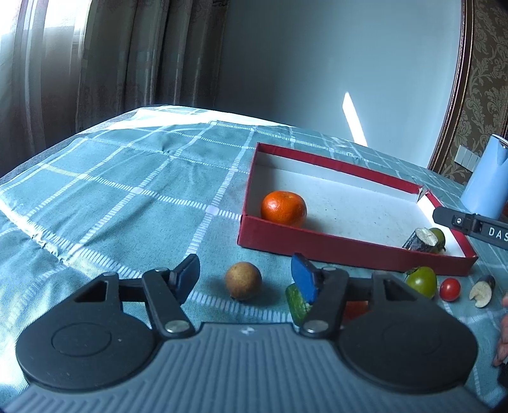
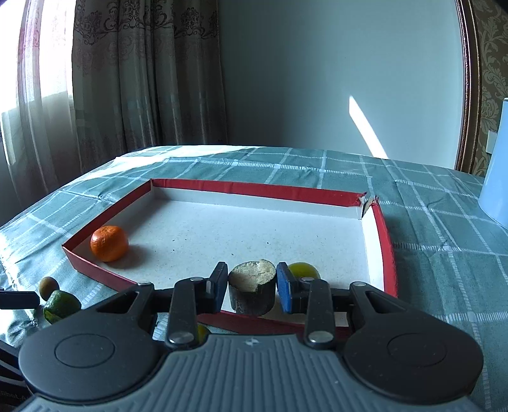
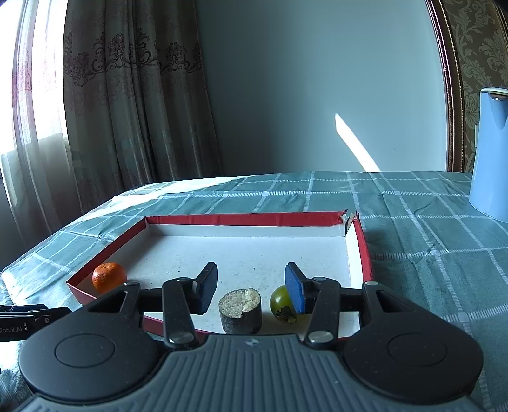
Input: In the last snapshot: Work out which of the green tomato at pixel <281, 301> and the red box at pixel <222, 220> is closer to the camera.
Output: The green tomato.
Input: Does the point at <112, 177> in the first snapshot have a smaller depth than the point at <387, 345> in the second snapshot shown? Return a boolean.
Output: False
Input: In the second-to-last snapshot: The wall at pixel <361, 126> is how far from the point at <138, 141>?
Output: 960 mm.
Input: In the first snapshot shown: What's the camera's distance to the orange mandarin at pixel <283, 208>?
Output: 209 mm.
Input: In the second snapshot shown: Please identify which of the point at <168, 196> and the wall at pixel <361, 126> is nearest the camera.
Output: The point at <168, 196>.
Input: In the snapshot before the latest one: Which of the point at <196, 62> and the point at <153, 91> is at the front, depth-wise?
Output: The point at <153, 91>.
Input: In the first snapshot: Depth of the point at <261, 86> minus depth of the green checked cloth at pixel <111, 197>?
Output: 921 mm.
